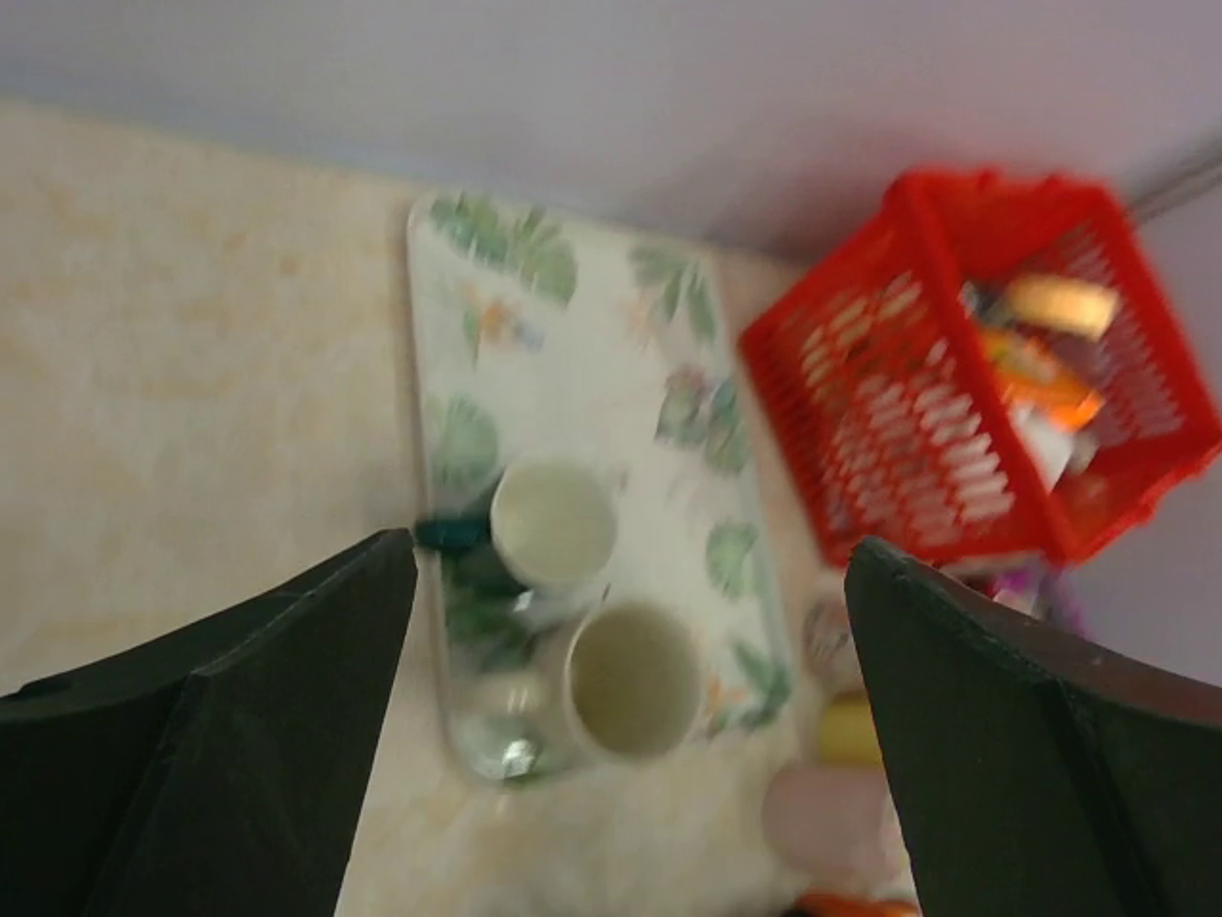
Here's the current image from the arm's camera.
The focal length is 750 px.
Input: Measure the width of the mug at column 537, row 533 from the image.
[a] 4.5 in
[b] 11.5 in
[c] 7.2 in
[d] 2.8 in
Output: [d] 2.8 in
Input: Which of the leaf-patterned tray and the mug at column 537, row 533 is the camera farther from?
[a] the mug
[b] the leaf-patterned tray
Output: [b] the leaf-patterned tray
